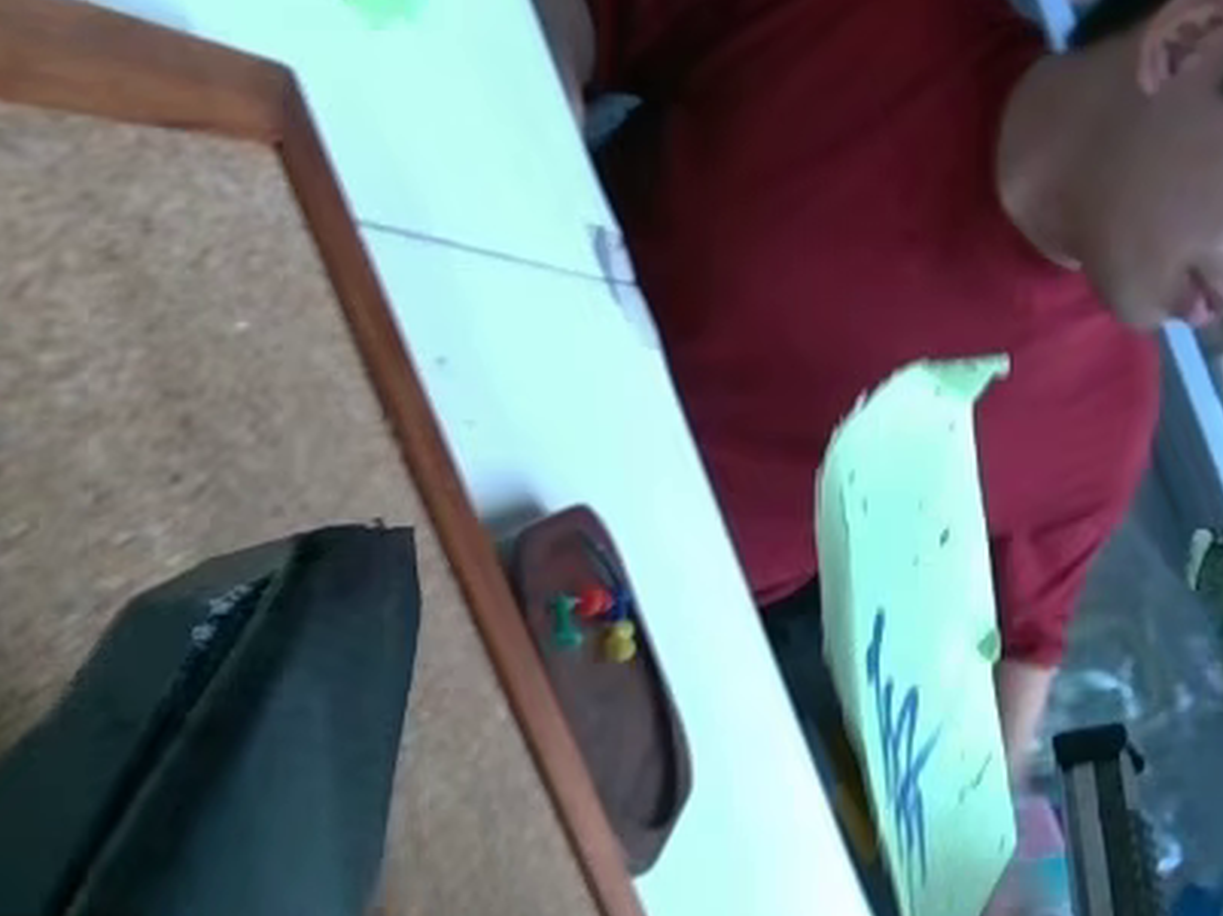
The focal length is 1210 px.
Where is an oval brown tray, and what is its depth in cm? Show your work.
Location: (616, 713)
Edge pixels: (543, 514), (669, 837)
Size in the image = √((669 - 543)² + (837 - 514)²) = 347 px
Real size ≈ 9.1 cm
Distance = focal length × real size / size in the image = 1210 × 9.1 / 347 = 31.7 cm
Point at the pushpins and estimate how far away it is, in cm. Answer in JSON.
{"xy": [616, 640], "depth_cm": 32.3}
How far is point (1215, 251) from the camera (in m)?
0.68
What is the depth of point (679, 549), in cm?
57.9
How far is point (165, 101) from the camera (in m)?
0.21
